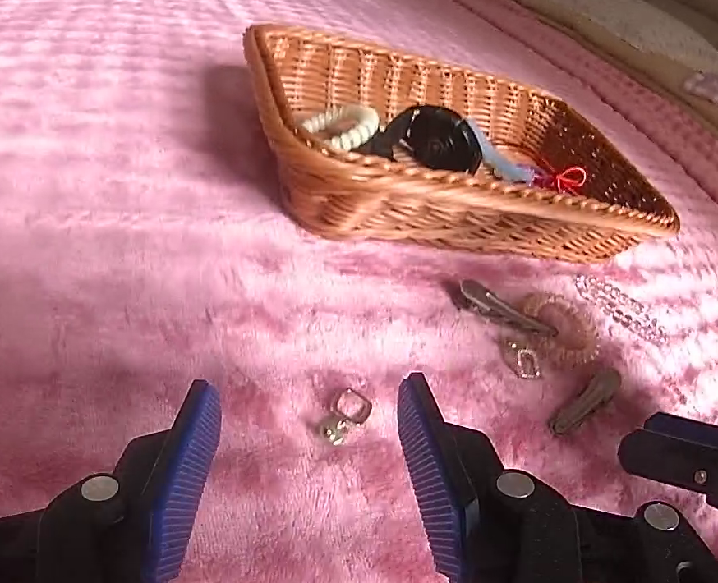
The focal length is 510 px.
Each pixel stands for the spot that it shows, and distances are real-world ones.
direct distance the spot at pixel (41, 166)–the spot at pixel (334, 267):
164 mm
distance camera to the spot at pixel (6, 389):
138 mm
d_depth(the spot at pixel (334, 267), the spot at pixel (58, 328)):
78 mm
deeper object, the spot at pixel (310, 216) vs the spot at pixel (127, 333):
The spot at pixel (310, 216)
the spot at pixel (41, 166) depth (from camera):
222 mm
